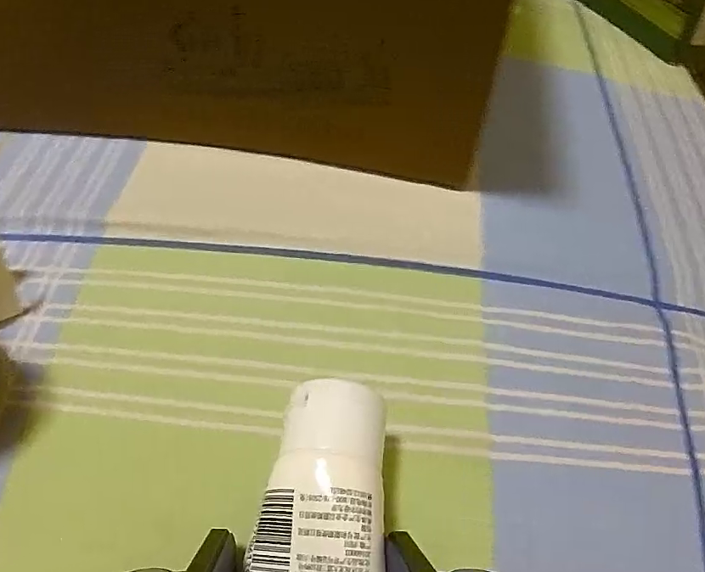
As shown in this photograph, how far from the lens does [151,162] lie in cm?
26.5

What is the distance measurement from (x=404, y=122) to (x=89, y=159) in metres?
0.14

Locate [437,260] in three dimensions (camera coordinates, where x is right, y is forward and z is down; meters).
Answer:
(0.032, 0.240, -0.010)

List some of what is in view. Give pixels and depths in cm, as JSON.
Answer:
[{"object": "plaid tablecloth", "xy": [224, 333], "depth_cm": 21.1}, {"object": "white tube", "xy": [310, 564], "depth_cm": 12.2}]

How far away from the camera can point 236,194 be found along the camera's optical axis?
10.02 inches

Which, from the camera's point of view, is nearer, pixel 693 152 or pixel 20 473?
pixel 20 473

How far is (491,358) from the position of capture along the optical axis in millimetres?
213

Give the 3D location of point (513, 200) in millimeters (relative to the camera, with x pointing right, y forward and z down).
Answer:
(69, 266, -38)

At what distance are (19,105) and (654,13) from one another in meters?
0.39

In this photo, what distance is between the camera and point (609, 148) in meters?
0.30

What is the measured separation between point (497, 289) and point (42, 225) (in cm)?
18.2

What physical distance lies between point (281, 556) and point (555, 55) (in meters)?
0.34

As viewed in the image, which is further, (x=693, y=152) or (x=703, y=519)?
(x=693, y=152)

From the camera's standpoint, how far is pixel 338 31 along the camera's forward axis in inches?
8.56

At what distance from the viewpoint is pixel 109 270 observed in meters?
0.23

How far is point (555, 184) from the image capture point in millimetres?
277

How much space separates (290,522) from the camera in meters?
0.13
